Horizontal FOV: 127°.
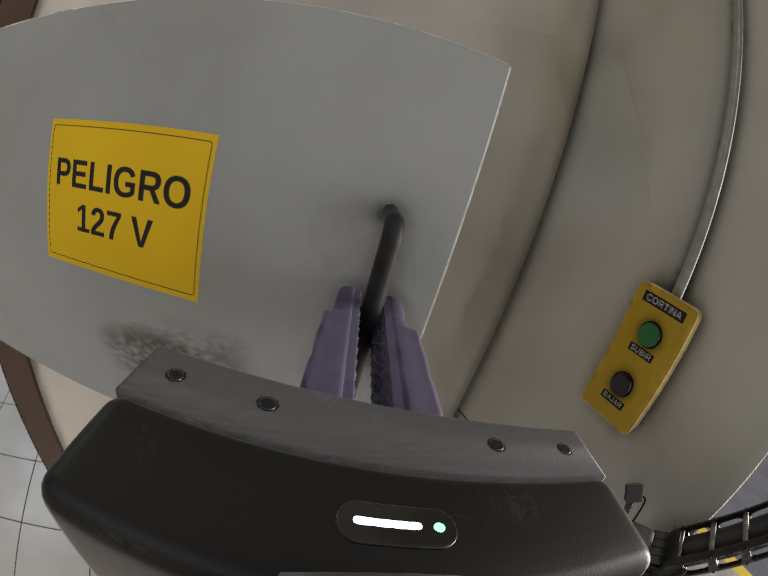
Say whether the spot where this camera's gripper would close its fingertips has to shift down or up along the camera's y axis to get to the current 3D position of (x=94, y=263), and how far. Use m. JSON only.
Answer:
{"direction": "up", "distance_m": 0.029}

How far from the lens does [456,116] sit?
161 millimetres

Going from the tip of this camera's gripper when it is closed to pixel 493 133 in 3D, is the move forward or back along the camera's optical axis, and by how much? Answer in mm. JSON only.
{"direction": "forward", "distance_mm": 294}

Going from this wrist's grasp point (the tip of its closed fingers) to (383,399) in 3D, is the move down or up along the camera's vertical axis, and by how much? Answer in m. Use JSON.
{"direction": "down", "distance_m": 0.022}

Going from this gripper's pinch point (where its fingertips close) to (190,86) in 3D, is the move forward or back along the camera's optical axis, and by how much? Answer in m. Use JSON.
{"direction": "back", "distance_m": 0.040}

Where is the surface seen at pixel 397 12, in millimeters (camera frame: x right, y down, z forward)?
(17, -348, 342)

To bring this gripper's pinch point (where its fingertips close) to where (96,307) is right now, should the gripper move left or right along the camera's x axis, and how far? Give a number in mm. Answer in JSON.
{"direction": "left", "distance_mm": 197}

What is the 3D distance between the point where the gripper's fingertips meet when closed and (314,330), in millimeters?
39

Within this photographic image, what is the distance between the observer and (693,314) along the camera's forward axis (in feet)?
1.018

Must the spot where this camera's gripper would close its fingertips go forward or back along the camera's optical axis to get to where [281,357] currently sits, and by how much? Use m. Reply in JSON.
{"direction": "forward", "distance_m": 0.024}

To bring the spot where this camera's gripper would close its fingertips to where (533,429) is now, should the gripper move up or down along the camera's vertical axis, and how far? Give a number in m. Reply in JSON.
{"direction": "down", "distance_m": 0.024}

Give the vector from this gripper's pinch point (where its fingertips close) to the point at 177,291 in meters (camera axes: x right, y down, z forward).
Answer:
(-0.118, -0.011, 0.003)

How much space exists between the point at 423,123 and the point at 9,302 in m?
0.374

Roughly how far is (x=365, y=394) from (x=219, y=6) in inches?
9.99

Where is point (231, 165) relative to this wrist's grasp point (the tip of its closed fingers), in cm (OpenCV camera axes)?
(-7.1, -7.8, -2.1)

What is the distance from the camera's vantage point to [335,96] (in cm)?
15.5

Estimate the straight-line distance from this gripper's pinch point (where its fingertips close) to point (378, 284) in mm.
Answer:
36

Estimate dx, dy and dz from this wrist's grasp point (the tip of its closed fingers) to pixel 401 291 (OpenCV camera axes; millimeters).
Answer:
(20, -11, 11)

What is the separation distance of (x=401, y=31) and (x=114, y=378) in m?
0.311

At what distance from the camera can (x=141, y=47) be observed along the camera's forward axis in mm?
131
